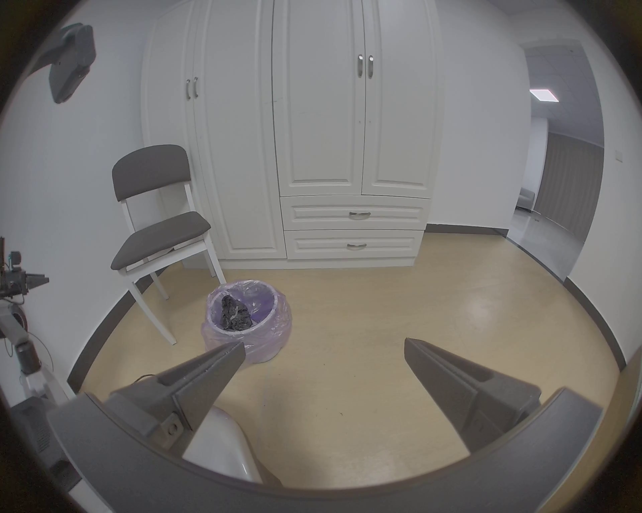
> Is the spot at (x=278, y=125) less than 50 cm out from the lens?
no
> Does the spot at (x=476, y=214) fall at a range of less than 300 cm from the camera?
yes
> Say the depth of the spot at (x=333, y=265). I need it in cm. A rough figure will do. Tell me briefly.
The z-distance from the camera to the spot at (x=333, y=265) is 105 cm.
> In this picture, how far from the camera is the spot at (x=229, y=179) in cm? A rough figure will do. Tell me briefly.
In camera coordinates, the spot at (x=229, y=179) has a depth of 76 cm.
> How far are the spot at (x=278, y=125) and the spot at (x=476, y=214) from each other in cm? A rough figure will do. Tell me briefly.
The spot at (x=476, y=214) lies at a distance from the spot at (x=278, y=125) of about 191 cm.
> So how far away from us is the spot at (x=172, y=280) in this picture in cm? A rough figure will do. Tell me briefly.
The range from the camera to the spot at (x=172, y=280) is 96 cm.
